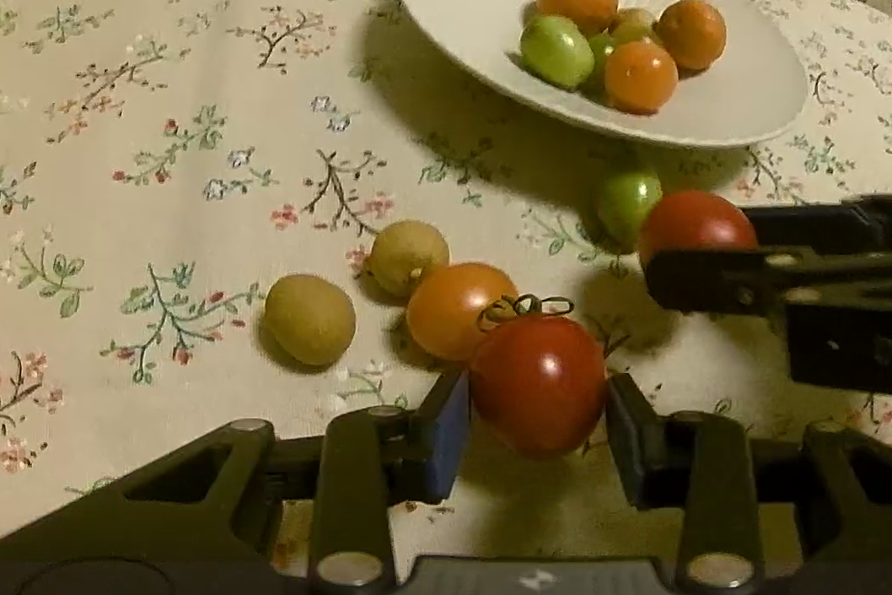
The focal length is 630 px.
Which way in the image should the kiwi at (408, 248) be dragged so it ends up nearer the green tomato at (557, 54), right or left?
Right.
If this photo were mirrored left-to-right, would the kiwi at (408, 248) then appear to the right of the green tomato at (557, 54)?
Yes.
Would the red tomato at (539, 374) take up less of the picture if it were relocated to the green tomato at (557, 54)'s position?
Yes.
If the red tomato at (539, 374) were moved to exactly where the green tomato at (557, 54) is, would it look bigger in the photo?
No.
